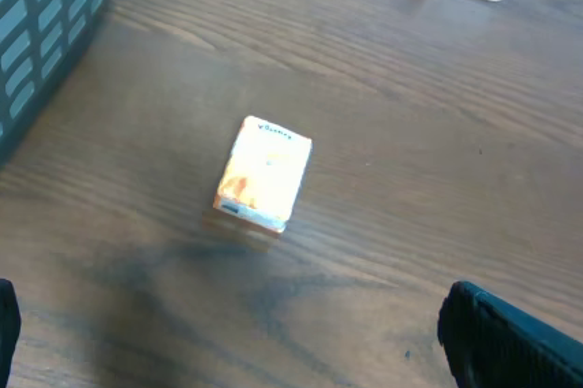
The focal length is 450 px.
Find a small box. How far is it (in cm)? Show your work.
Pixel: (261, 181)
Endpoints: (244, 230), (280, 127)
Apparent size = sqrt((280 - 244)**2 + (230 - 127)**2) = 109 px
Actual size ~ 8.0 cm
Depth = focal length * actual size / apparent size = 450 * 8.0 / 109 = 33.0 cm
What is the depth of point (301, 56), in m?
0.412
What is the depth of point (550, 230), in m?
0.361
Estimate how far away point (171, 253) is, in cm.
29.2
